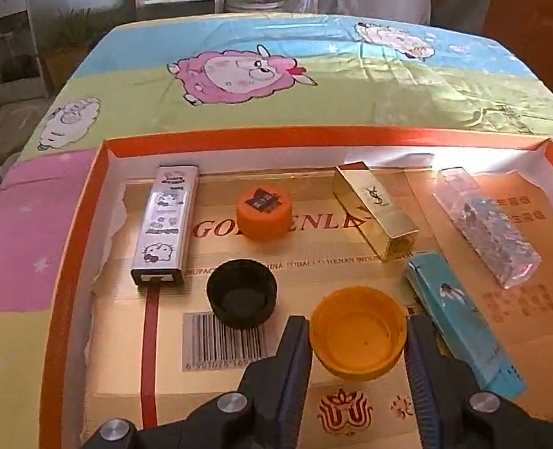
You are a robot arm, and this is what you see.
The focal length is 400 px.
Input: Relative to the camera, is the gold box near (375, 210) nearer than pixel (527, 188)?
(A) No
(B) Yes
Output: (B) Yes
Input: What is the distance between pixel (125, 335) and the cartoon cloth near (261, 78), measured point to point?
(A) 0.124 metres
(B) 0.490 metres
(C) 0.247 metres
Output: (C) 0.247 metres
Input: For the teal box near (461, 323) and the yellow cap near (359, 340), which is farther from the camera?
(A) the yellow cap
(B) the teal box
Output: (B) the teal box
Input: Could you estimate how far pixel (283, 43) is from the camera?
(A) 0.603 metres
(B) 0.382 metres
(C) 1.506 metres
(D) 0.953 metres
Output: (B) 0.382 metres
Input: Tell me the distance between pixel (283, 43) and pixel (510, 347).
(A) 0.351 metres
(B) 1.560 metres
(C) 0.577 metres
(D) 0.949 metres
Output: (A) 0.351 metres
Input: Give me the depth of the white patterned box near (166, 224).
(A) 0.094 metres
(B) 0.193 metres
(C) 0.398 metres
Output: (B) 0.193 metres
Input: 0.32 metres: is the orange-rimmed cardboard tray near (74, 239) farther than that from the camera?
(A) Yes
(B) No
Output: (B) No
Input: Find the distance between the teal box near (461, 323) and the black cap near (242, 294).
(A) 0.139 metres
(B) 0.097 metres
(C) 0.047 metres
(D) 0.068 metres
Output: (B) 0.097 metres
